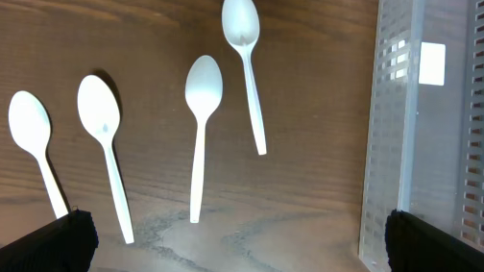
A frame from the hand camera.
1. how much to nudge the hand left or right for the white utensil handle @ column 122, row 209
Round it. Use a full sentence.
The left-right offset of the white utensil handle @ column 122, row 209 with respect to the end effector is 11 centimetres to the left.
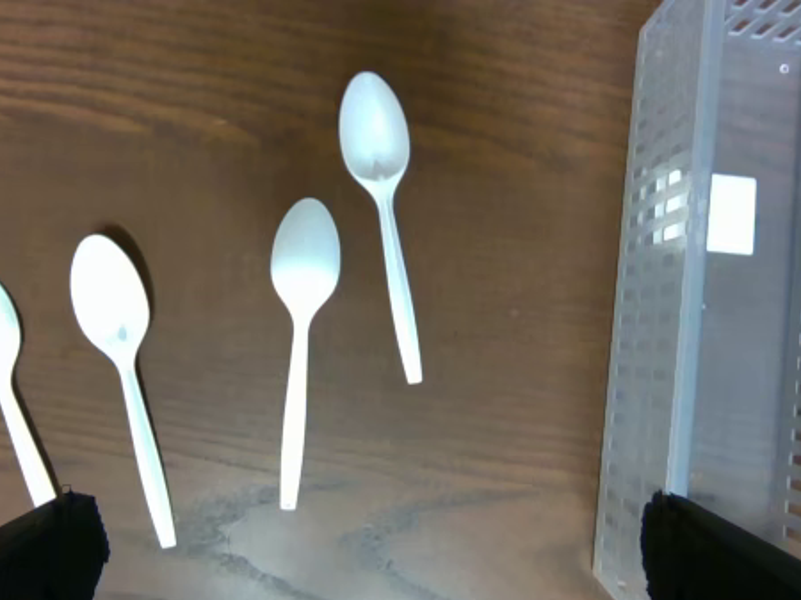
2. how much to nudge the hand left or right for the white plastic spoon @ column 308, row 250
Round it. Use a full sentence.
The left-right offset of the white plastic spoon @ column 308, row 250 with respect to the end effector is 3 centimetres to the left.
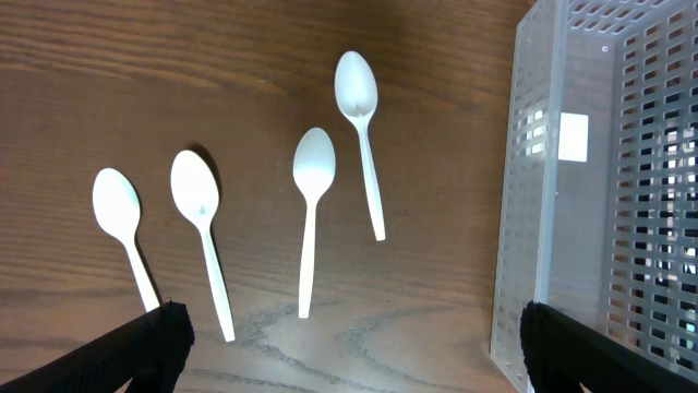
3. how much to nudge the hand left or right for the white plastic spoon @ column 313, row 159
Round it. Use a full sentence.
The left-right offset of the white plastic spoon @ column 313, row 159 with respect to the end effector is 3 centimetres to the left.
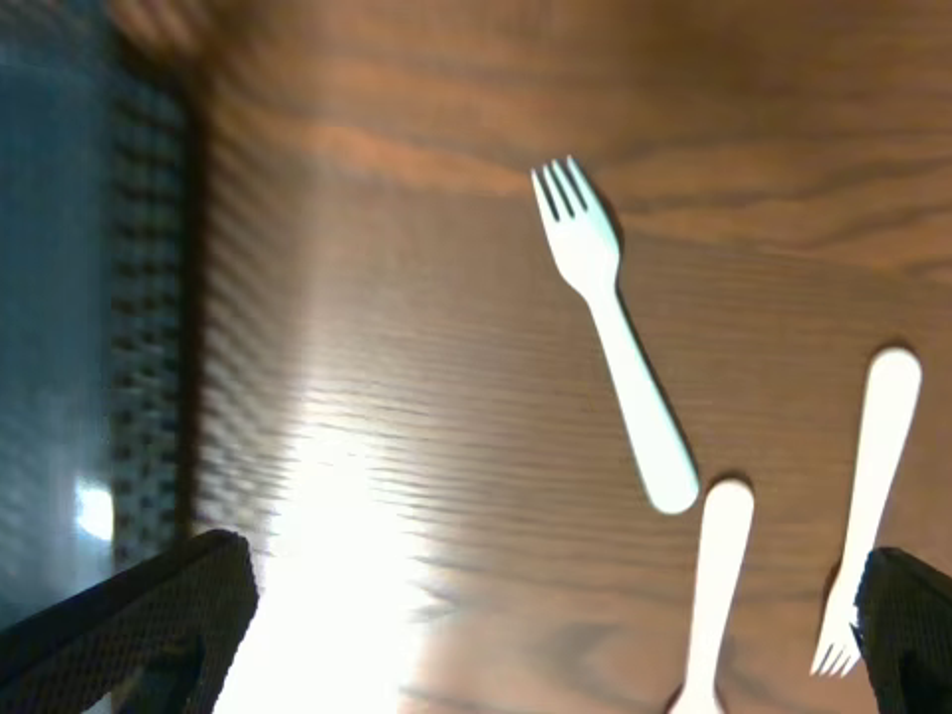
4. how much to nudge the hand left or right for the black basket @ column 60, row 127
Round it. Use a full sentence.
The left-right offset of the black basket @ column 60, row 127 with respect to the end effector is 19 centimetres to the left.
